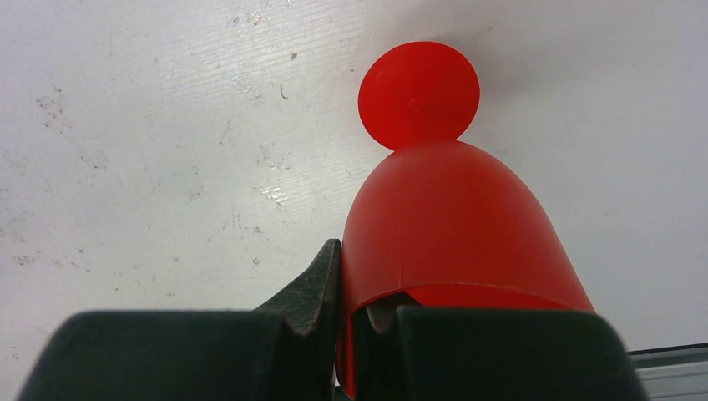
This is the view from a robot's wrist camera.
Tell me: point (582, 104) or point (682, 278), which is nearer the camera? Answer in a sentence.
Point (582, 104) is the nearer one.
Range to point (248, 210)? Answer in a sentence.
It's 31.5 cm away.
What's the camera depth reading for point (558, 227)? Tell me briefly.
About 30.5 cm from the camera.
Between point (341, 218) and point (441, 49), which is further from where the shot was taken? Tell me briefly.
Probably point (341, 218).
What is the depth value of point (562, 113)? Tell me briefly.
Estimated at 26.5 cm.
